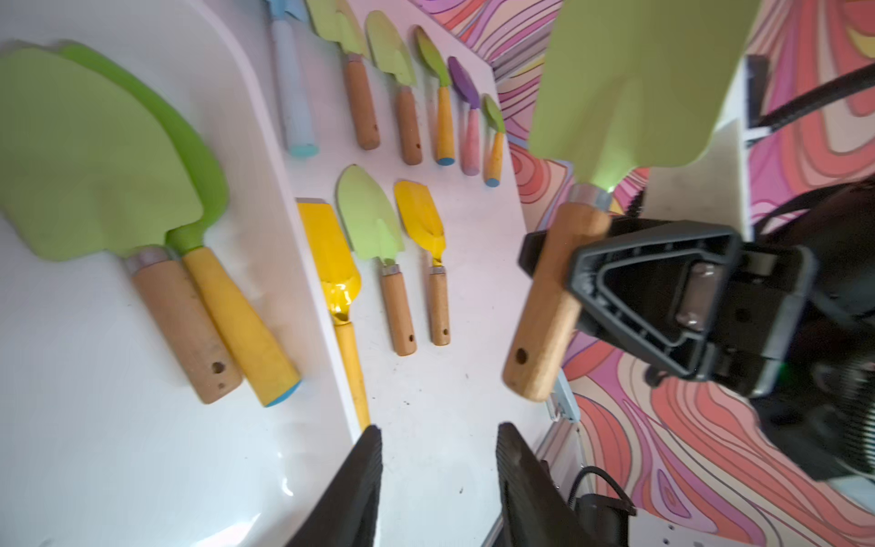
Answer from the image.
Q: how far left or right do the fingers have to go to be in line with the yellow-bladed shovel @ (420, 217)
I need it in cm. Round it.
A: left by 2 cm
Q: How deep is the yellow-bladed shovel @ (420, 217) relative to the fingertips, in the gripper's pointing direction, in cm? Round it.
A: 28 cm
